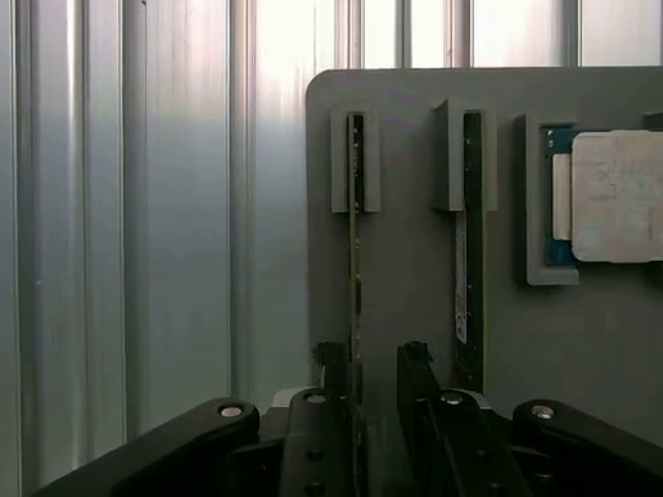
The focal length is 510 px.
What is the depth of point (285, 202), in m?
0.18
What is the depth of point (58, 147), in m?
0.19
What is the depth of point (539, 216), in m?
0.17
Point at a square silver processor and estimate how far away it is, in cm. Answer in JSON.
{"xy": [636, 179], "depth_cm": 16.4}
